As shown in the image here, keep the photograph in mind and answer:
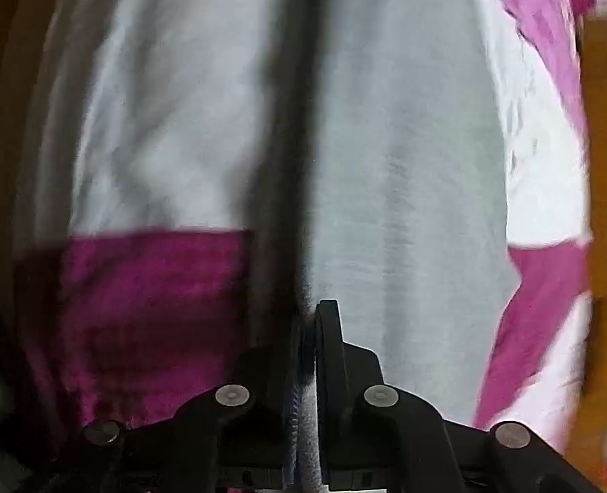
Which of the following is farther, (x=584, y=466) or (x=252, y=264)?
(x=584, y=466)

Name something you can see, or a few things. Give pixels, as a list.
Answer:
- pants [415,129]

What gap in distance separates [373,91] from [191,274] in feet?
0.33

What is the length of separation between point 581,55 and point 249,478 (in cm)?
275.5

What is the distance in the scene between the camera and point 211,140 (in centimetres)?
12.1

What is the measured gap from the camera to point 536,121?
0.41 meters

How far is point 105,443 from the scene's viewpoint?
67mm

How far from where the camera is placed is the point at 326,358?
97mm

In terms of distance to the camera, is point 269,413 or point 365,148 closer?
point 269,413

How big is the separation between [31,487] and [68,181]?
3.11 inches

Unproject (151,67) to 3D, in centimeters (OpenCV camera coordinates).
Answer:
(-4.4, -5.1, 10.8)

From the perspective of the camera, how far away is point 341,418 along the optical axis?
7.9 cm

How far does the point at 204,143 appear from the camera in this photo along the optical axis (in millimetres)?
119

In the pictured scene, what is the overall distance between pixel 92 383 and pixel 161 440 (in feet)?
0.15

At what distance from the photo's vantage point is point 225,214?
12.5cm

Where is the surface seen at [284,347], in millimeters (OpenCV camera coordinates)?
(-5, 25, 104)

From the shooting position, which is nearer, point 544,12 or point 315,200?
point 315,200

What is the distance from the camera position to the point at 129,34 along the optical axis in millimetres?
104
